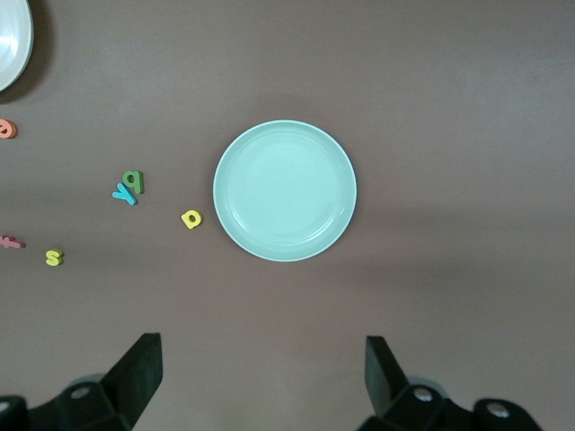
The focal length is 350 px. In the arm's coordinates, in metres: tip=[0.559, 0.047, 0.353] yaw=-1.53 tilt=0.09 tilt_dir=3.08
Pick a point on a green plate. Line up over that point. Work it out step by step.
Green plate: at (285, 190)
Going straight down, the gripper lands at: (282, 207)
Error right in the picture ~ 0.004 m
Error up in the picture ~ 0.026 m
Picture right, in the arm's axes = (cos(yaw), sin(yaw)) = (cos(-1.53), sin(-1.53)) = (0.041, -0.999)
Picture up, in the arm's axes = (-sin(yaw), cos(yaw)) = (0.999, 0.041)
Move = error right * picture right + error up * picture up = 0.004 * (0.041, -0.999) + 0.026 * (0.999, 0.041) = (0.026, -0.003) m
New position = tip + move = (0.559, 0.047) + (0.026, -0.003) = (0.585, 0.044) m
Distance to move = sqrt(0.026**2 + (-0.003)**2) = 0.026 m
Lined up already (within 0.02 m)? 0.026 >= 0.02, so no
